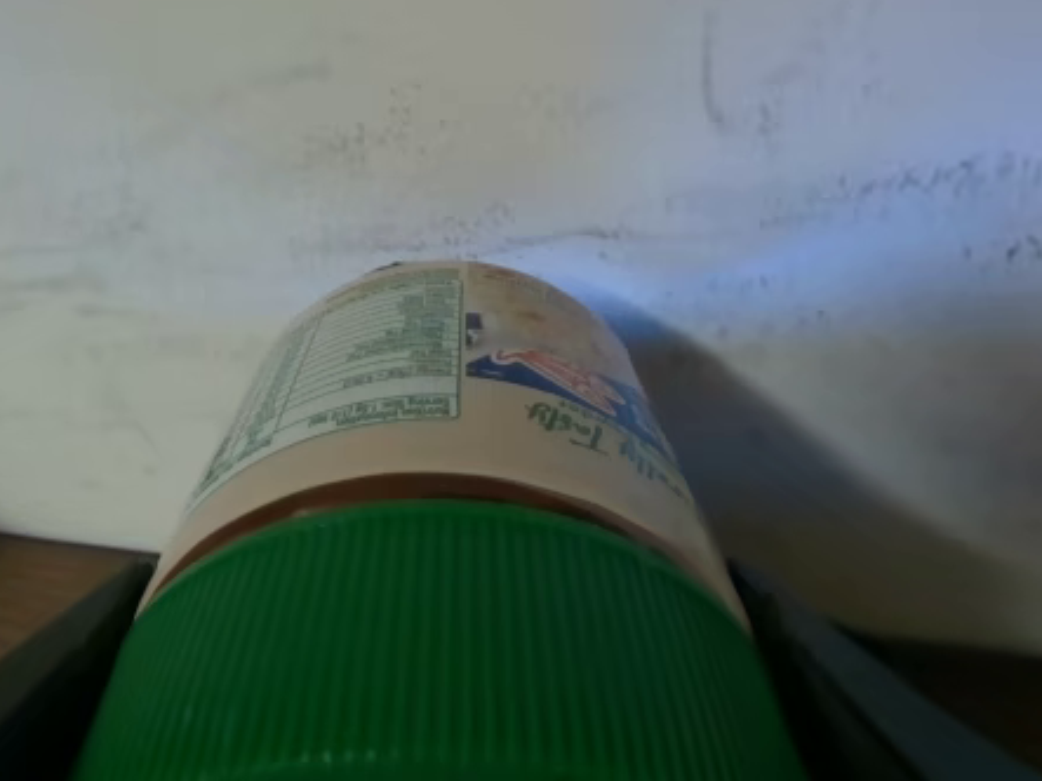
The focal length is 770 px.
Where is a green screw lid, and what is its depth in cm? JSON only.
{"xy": [431, 638], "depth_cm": 5.6}
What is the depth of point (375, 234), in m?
0.162
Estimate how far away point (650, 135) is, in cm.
12.7
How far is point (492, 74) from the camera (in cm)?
12.8
